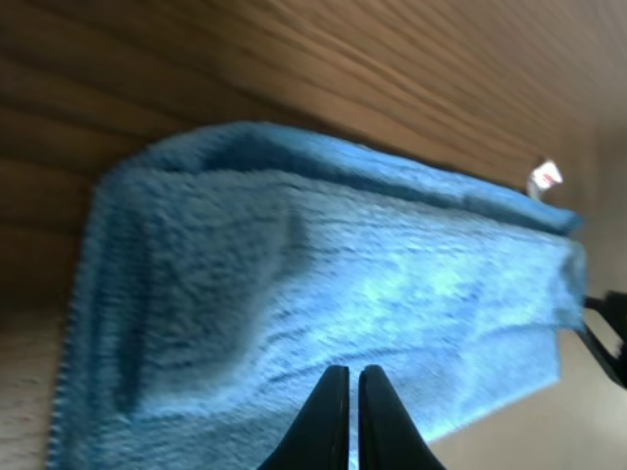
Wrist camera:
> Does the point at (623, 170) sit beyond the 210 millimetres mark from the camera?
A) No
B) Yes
B)
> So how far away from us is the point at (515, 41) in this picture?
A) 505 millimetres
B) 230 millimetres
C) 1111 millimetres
B)
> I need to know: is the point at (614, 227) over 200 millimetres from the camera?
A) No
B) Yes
B)
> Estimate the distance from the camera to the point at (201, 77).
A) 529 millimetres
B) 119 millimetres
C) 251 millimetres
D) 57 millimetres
B)
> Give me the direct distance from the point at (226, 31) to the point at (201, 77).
16 millimetres.
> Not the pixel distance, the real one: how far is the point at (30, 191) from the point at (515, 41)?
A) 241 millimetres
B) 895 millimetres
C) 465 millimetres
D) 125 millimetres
A)
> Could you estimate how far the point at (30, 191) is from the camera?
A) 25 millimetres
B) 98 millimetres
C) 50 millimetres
B)
